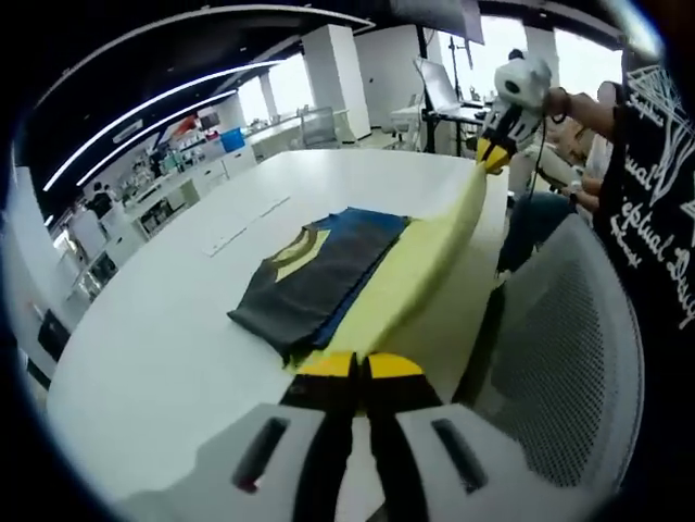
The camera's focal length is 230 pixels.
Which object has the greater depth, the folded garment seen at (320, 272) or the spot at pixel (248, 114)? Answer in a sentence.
Comparing how far the folded garment seen at (320, 272) and the spot at pixel (248, 114) are from the camera, the farther is the spot at pixel (248, 114).
